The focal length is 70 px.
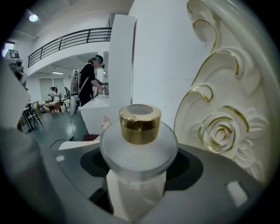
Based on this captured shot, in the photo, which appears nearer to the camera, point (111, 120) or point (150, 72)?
point (150, 72)

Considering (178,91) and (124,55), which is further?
(124,55)

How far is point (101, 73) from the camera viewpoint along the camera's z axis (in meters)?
2.507

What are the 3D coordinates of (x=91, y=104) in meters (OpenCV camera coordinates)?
(-0.685, -0.094, 0.801)

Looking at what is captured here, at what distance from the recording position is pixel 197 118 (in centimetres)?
8.9

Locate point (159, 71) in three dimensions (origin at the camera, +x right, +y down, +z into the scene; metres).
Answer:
(0.086, -0.176, 0.262)

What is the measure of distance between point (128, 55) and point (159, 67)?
0.606 m

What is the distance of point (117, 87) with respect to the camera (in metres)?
0.714

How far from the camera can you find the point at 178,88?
18.3 centimetres

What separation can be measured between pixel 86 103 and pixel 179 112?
142.6cm

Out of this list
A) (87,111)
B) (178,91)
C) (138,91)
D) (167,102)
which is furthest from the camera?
(87,111)

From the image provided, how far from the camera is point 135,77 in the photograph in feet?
2.104

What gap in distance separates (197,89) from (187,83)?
8.9cm

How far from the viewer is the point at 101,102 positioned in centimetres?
88.5

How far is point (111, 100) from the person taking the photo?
2.432 ft

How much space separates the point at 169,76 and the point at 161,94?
0.269ft

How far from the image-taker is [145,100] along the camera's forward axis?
17.68 inches

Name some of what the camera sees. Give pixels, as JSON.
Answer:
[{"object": "gold cap", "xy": [140, 123]}, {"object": "small bottle", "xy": [139, 144]}]
